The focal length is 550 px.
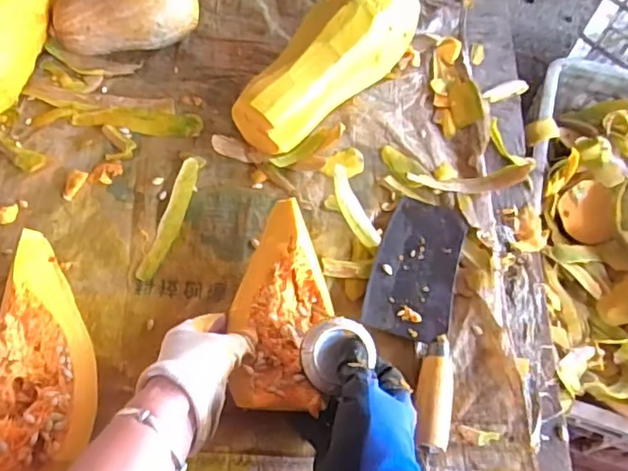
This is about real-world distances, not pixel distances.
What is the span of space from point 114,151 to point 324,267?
0.937ft

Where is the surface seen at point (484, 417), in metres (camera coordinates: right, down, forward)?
(0.154, 0.167, 0.511)

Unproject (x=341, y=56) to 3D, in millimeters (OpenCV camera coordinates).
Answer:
(28, -198, 628)

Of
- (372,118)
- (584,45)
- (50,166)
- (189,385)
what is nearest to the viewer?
(189,385)

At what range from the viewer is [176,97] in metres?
0.69

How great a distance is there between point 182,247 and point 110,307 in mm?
98

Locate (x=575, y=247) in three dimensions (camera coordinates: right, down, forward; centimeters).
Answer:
(30.5, 1.5, 68.1)

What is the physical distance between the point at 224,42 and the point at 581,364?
1.893 feet

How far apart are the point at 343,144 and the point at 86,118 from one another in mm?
311

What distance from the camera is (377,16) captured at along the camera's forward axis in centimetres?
64.0

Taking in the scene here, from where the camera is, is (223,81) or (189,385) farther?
(223,81)

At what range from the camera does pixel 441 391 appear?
0.50m

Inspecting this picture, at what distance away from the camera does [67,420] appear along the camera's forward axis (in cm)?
42.2

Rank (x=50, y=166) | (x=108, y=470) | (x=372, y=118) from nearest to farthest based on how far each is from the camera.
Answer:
(x=108, y=470) < (x=50, y=166) < (x=372, y=118)

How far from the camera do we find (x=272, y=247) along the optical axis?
54.0 cm

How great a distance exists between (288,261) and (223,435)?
0.561 feet

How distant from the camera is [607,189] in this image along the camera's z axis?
0.72m

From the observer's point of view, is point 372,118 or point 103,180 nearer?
point 103,180

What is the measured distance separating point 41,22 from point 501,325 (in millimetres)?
631

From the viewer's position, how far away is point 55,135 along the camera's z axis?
633 mm

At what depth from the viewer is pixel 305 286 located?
0.53m

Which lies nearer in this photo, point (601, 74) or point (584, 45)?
point (601, 74)

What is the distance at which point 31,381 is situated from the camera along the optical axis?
432 millimetres
